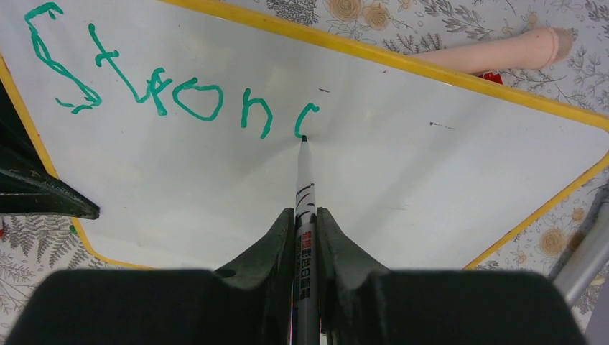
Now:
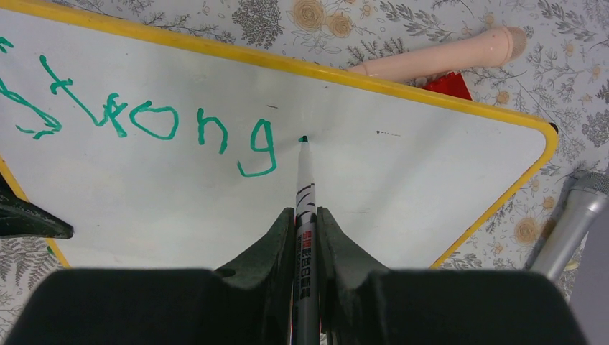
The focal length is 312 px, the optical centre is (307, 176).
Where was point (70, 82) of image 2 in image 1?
[116, 54]
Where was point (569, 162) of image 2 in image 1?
[604, 172]
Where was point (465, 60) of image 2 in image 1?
[505, 60]
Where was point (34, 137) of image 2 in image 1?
[73, 111]
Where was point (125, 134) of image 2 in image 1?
[165, 113]
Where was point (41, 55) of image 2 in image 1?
[90, 24]
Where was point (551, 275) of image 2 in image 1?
[576, 289]
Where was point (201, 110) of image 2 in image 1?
[248, 90]
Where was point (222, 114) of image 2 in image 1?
[270, 96]
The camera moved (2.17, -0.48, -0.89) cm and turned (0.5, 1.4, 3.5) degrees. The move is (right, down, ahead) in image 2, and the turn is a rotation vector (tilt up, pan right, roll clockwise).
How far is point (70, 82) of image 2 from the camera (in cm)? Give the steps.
In image 1: (116, 54)
Lens distortion: small
With the camera's turn undone = (116, 54) rotated by (-0.5, -1.4, -3.5) degrees = (99, 67)
Parallax in x = 99 - 70 = 29 px
Pixels from centre = 99 - 307 = -208 px
Depth = (focal length · move right - pixels from centre · move ahead) / parallax = (312 · 2.17 - (-208) · (-0.89)) / 29 = (677.04 - 185.12) / 29 = 491.92 / 29 = 17.0 cm
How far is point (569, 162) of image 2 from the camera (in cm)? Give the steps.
In image 1: (604, 172)
Lens distortion: small
With the camera's turn undone = (604, 172) rotated by (-0.5, -1.4, -3.5) degrees = (589, 157)
Parallax in x = 589 - 569 = 20 px
Pixels from centre = 589 - 307 = 282 px
Depth = (focal length · move right - pixels from centre · move ahead) / parallax = (312 · 2.17 - 282 · (-0.89)) / 20 = (677.04 - (-250.98)) / 20 = 928.02 / 20 = 46.4 cm
